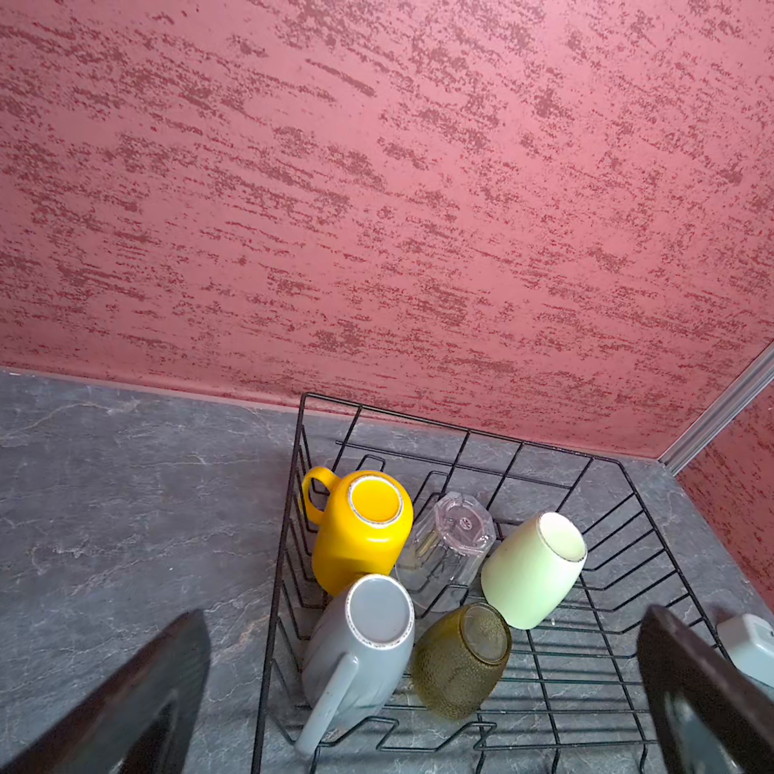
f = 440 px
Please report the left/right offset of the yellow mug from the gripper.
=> 0.050 m left
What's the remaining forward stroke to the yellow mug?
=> 0.221 m
